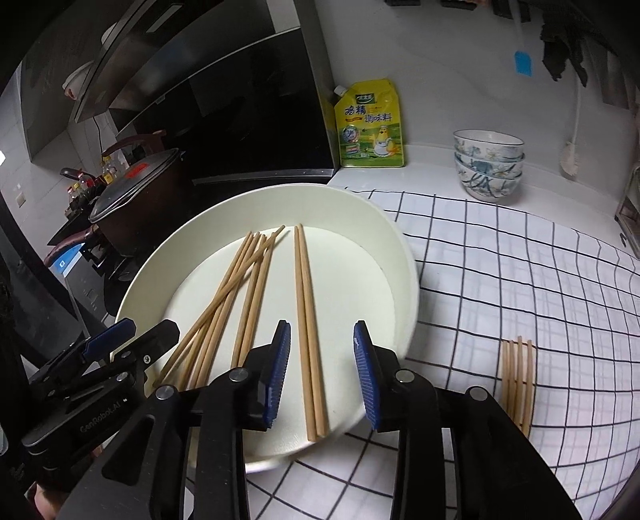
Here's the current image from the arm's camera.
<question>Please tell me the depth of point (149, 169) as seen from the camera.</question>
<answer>around 0.258 metres</answer>
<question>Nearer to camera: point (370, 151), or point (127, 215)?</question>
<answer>point (127, 215)</answer>
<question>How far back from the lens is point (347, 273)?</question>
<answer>around 0.242 metres</answer>
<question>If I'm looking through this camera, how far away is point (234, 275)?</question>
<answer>around 0.265 metres</answer>
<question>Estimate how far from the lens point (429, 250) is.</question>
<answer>around 0.270 metres</answer>
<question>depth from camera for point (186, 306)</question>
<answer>around 0.258 metres</answer>
